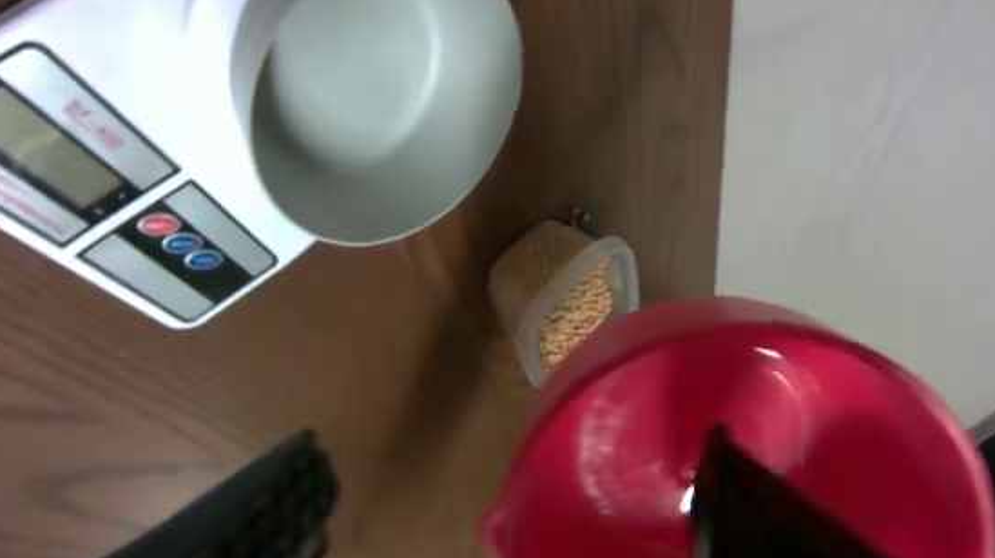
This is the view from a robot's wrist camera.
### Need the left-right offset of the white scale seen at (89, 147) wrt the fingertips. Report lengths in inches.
6.2 inches to the left.

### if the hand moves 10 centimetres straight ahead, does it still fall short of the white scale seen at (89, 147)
Yes.

